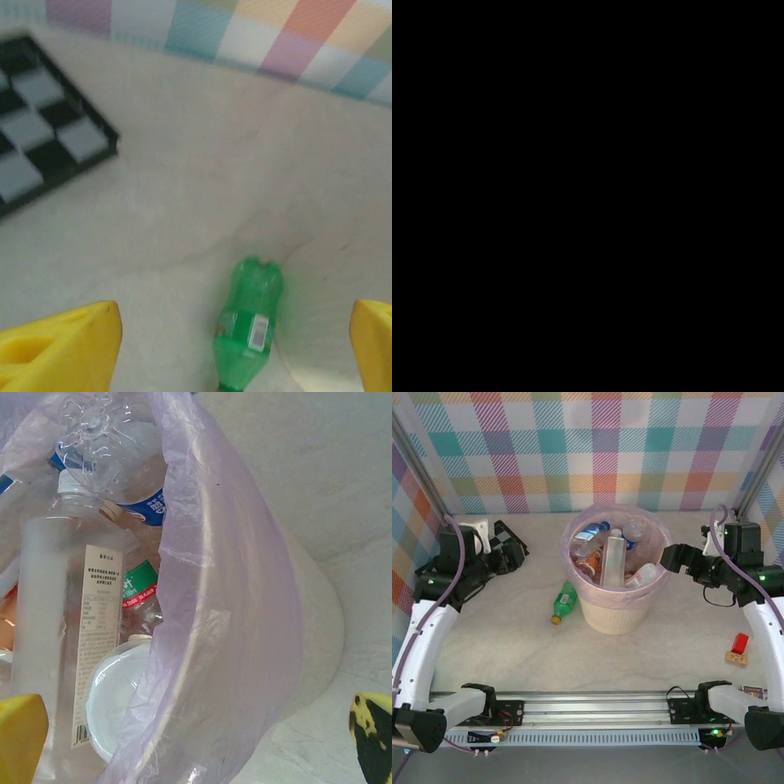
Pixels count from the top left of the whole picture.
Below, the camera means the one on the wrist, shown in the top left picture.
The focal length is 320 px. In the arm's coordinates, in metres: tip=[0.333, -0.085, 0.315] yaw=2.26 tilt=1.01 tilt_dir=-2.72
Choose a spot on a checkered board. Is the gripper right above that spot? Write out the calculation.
Checkered board: at (33, 128)
Where the gripper would land: (123, 357)
Gap right in the image ≈ -0.133 m
Gap up in the image ≈ 0.220 m
Image right, in the arm's axes = (cos(yaw), sin(yaw)) = (cos(2.26), sin(2.26)) = (-0.636, 0.772)
Image up, in the arm's axes = (-sin(yaw), cos(yaw)) = (-0.772, -0.636)
Move = gap right × image right + gap up × image up = -0.133 × (-0.636, 0.772) + 0.220 × (-0.772, -0.636) = (-0.085, -0.243) m
Goal = tip + move = (0.333, -0.085) + (-0.085, -0.243) = (0.248, -0.328) m
Distance to move = √((-0.085)² + (-0.243)²) = 0.257 m
Lined up (within 0.02 m)? 0.257 ≥ 0.02, so no
